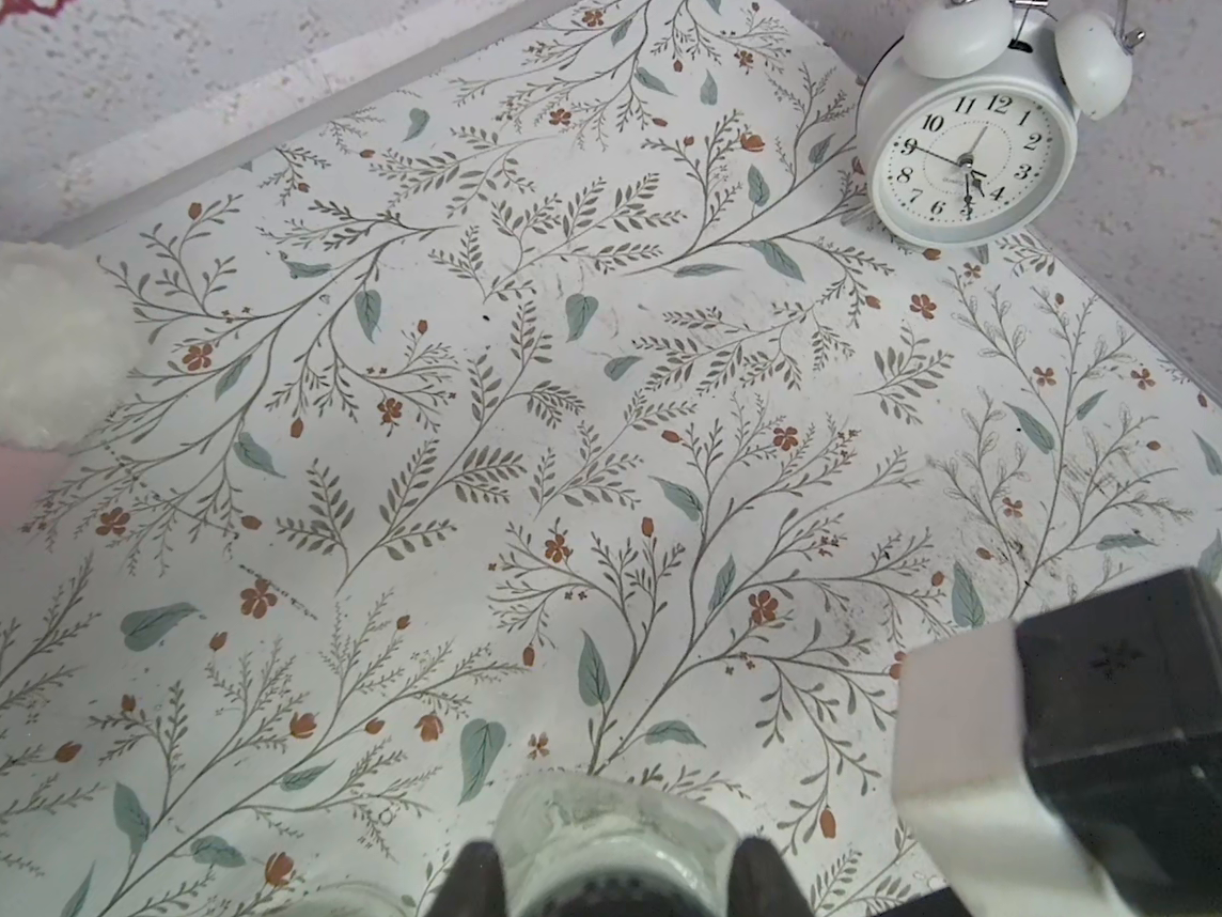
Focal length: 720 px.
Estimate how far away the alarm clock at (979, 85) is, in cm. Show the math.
Real size ≈ 10.5 cm
Edges: (905, 33), (1076, 153)
Apparent size = √((1076 - 905)² + (153 - 33)²) = 209 px
Depth = focal length · real size / apparent size = 720 · 10.5 / 209 = 36.2 cm
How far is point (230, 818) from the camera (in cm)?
29.7
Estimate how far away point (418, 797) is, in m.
0.305
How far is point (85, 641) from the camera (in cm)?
31.8
